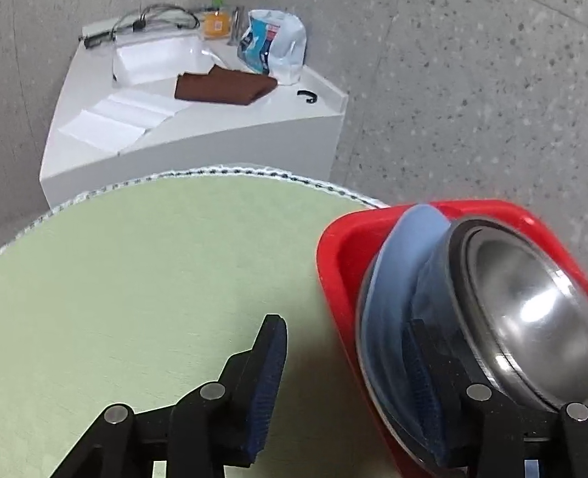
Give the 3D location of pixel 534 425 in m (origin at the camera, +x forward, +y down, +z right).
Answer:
(0.057, 0.046, 0.056)

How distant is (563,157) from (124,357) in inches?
17.47

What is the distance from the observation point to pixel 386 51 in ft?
1.438

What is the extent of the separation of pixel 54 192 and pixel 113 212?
26.4 cm

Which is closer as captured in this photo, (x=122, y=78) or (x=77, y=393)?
(x=77, y=393)

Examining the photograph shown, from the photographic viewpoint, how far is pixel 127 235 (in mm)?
277

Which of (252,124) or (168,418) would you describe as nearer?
(168,418)

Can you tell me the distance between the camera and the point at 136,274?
0.833 feet

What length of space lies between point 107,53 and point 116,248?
0.820 metres

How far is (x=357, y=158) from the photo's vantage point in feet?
1.920

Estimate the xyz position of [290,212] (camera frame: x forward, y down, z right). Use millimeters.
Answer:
(310, -24, -3)

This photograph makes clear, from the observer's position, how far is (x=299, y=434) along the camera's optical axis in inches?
7.45

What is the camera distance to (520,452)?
47 millimetres

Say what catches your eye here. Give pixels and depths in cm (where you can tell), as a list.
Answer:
- plastic jug (273, 43): 63.8 cm
- grey speckled floor (561, 76): 23.6 cm
- blue plate (396, 274)
- brown cloth (224, 90): 60.9 cm
- red basin (341, 252)
- white corner counter (188, 125): 53.2 cm

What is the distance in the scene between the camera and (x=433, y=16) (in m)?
0.346

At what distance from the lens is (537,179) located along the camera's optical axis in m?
0.306

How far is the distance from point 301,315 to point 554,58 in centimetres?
35.5

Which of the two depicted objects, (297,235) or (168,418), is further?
(297,235)
